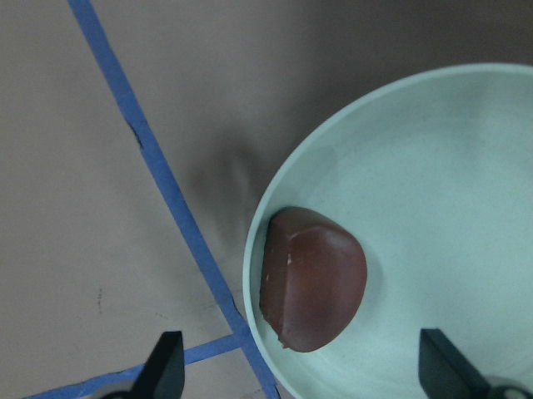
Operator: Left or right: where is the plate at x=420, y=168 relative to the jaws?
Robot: right
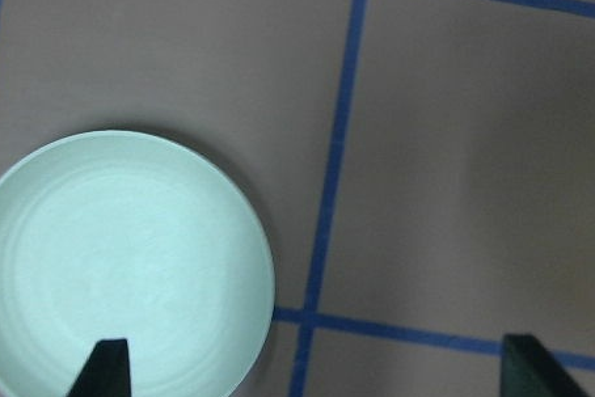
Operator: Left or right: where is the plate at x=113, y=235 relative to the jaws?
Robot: left
